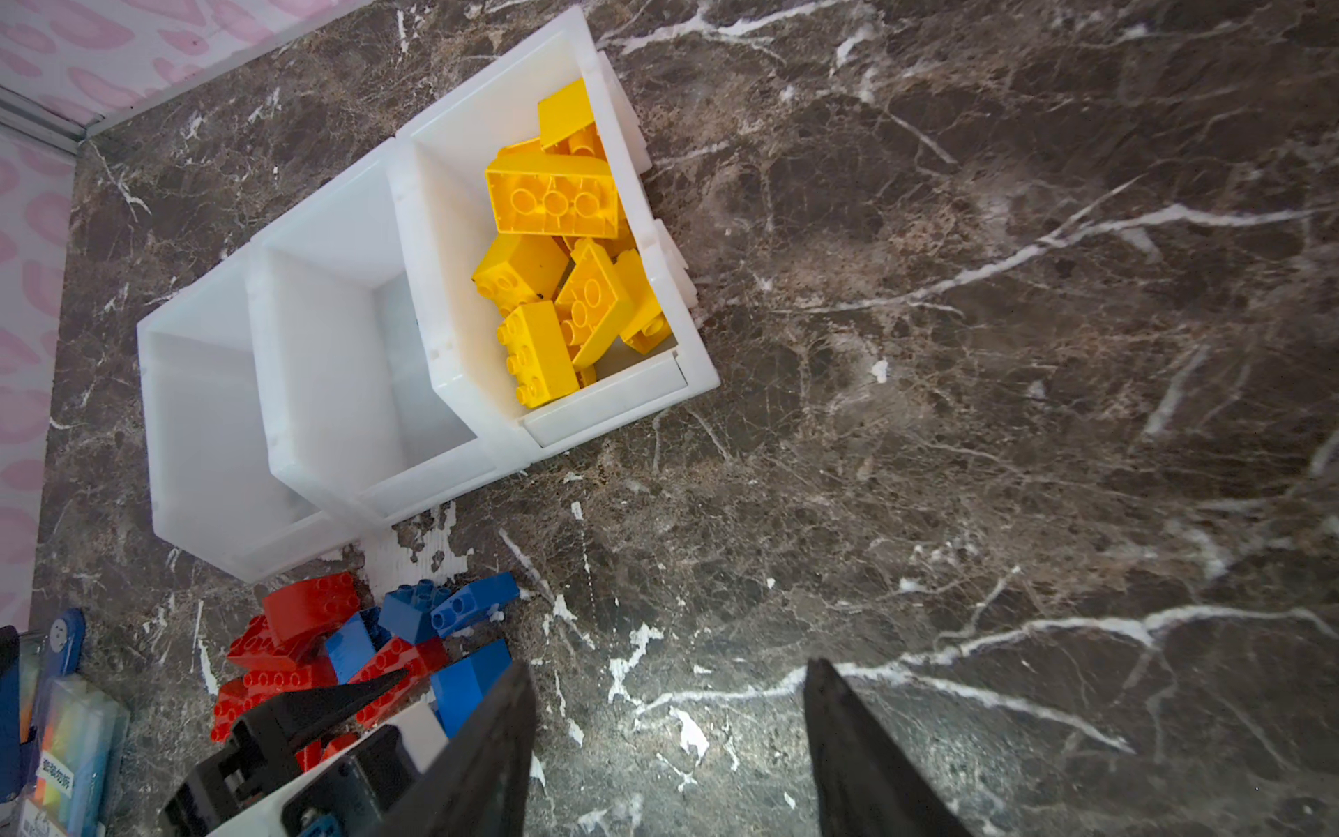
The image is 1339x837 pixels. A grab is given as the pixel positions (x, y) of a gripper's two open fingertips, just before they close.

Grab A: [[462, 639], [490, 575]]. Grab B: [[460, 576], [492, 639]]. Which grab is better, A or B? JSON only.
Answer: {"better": "B", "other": "blocked"}

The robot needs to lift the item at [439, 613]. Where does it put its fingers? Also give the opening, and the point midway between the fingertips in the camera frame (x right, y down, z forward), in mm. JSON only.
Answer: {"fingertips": [[473, 569], [499, 631]], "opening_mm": 39, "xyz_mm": [-111, 105, 293]}

